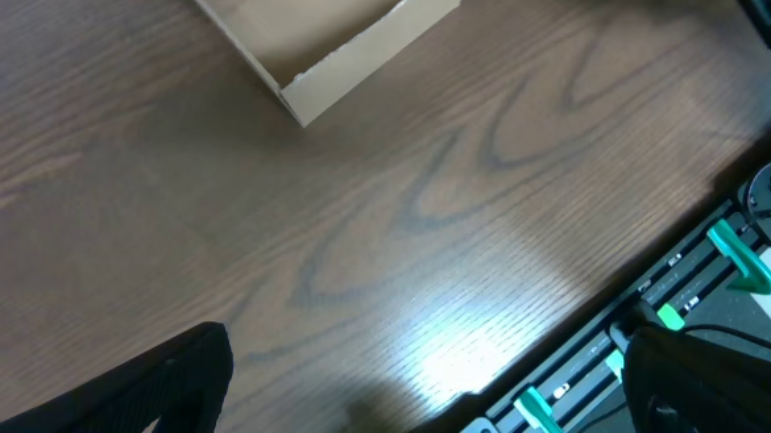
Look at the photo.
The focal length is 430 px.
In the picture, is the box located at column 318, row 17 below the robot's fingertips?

No.

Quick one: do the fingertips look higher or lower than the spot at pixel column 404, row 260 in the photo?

The fingertips are lower in the photo.

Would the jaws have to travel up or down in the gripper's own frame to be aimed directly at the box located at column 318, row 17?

It's up in the gripper's frame.

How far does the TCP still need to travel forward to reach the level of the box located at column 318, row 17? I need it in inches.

Close to 14.3 inches.

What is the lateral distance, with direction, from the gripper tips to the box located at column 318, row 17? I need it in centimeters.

It comes to 10.0 centimeters left.

